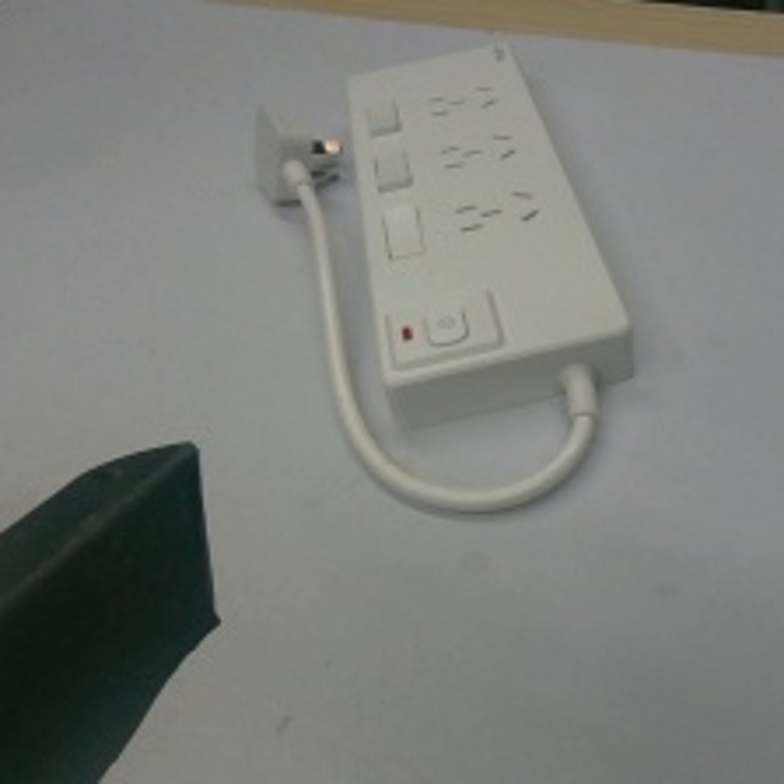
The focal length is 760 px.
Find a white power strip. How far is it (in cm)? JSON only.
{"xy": [498, 309], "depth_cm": 26.5}
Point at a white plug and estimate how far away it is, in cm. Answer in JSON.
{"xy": [281, 145], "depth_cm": 33.8}
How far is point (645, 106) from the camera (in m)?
0.377
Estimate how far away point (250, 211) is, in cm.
36.3
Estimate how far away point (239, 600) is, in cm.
23.5
